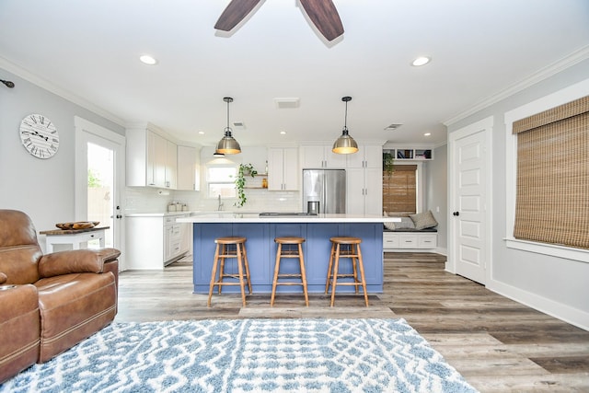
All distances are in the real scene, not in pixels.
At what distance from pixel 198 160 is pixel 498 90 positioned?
5.49m

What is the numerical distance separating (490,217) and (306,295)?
2.59 m

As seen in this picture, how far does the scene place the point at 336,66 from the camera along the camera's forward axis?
248 cm

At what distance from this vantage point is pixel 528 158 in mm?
2768

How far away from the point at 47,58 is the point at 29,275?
194 cm

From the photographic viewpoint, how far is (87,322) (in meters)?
1.96

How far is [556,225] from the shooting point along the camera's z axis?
246 cm

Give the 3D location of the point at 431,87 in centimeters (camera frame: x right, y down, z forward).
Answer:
(160, -127, 296)

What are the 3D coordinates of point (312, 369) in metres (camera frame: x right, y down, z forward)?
(0.12, 1.14, 1.67)

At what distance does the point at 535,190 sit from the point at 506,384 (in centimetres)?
207

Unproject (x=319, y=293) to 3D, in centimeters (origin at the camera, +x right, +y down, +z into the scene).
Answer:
(31, 117, 308)

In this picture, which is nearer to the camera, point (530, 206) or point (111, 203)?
point (530, 206)

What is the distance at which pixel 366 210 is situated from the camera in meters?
5.47

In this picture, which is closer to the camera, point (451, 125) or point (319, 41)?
point (319, 41)

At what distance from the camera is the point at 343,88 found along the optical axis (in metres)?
2.97

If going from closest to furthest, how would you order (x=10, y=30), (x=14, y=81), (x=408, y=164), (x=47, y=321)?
(x=47, y=321), (x=10, y=30), (x=14, y=81), (x=408, y=164)

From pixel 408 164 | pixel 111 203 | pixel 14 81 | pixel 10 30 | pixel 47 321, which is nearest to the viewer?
pixel 47 321

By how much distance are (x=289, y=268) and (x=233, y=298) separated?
0.73 metres

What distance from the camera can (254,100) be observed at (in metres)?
3.32

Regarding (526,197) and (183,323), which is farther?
(526,197)

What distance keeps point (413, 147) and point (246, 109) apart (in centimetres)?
415

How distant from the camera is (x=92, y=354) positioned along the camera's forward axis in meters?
1.82

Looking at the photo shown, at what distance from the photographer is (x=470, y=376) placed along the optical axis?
163 centimetres
